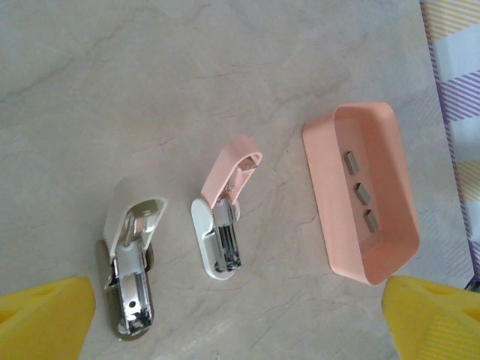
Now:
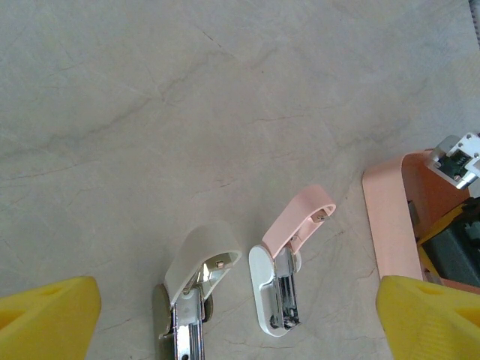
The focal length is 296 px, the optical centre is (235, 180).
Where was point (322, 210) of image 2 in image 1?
[249, 158]
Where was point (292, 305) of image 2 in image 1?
[234, 251]
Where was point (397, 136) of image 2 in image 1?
[337, 91]
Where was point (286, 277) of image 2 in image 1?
[227, 226]
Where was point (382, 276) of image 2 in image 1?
[322, 221]
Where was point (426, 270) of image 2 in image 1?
[364, 214]
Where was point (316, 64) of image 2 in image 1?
[253, 19]
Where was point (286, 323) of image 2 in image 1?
[231, 267]
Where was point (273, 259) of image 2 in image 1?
[211, 209]
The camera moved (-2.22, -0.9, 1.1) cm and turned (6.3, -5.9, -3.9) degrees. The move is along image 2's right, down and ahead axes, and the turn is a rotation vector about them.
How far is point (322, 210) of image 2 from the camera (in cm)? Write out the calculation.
Same point in image 1: (249, 158)
Lens distortion: small
Without the rotation = (249, 158) rotated by (-6.3, 5.9, 3.9) degrees = (280, 193)
Parallax in x = 280 − 322 = -42 px
Pixels from centre = 280 − 235 = 45 px
Depth = (focal length × move right − pixels from centre × move ahead) / parallax = (296 × (-2.22) − 45 × 1.1) / (-42) = (-657.12 − 49.5) / (-42) = -706.62 / (-42) = 16.8 cm
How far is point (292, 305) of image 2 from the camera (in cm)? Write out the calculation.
Same point in image 1: (234, 251)
Lens distortion: small
Without the rotation = (234, 251) rotated by (-6.3, 5.9, 3.9) degrees = (259, 288)
Parallax in x = 259 − 292 = -33 px
Pixels from centre = 259 − 235 = 24 px
Depth = (focal length × move right − pixels from centre × move ahead) / parallax = (296 × (-2.22) − 24 × 1.1) / (-33) = (-657.12 − 26.4) / (-33) = -683.52 / (-33) = 20.7 cm
